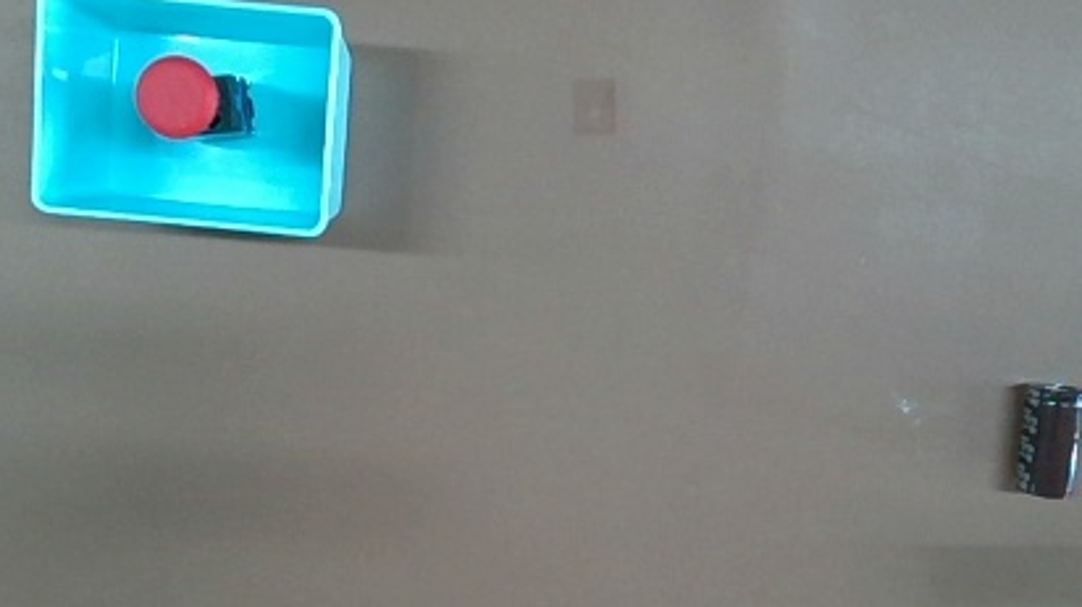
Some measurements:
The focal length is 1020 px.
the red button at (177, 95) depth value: 47 centimeters
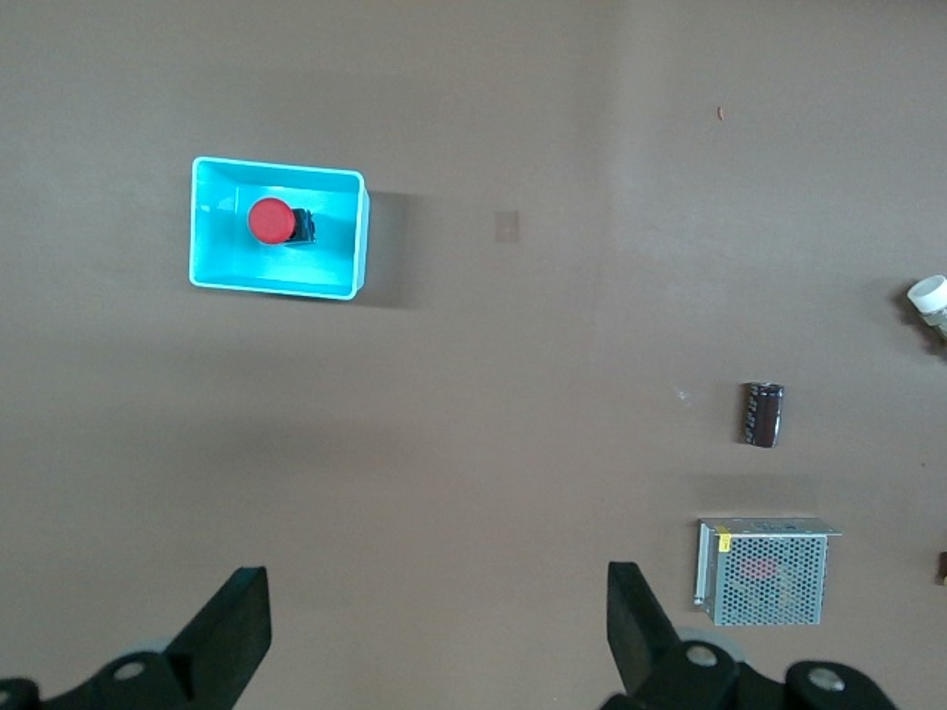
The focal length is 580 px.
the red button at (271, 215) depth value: 47 centimeters
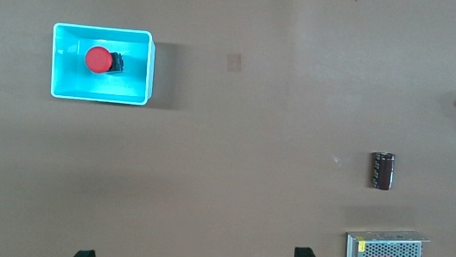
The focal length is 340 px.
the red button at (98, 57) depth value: 48 centimeters
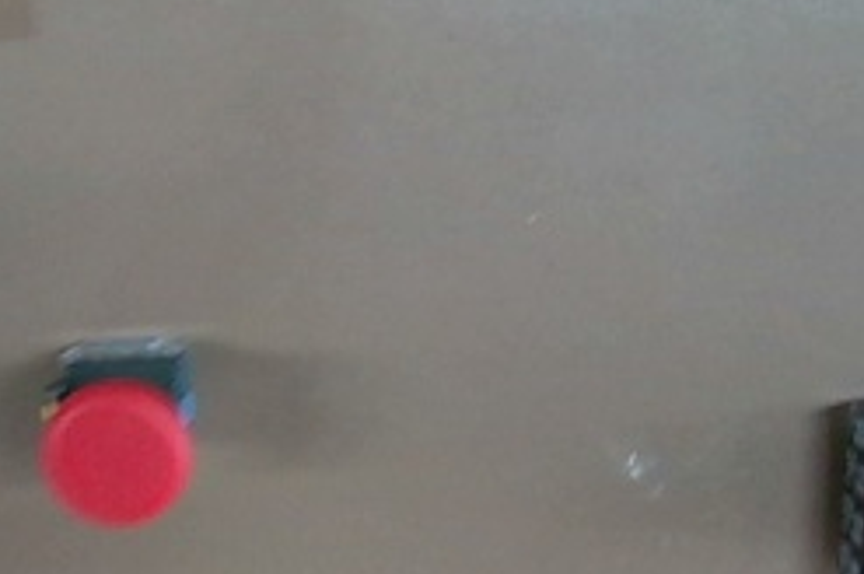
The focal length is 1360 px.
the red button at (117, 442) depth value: 35 centimeters
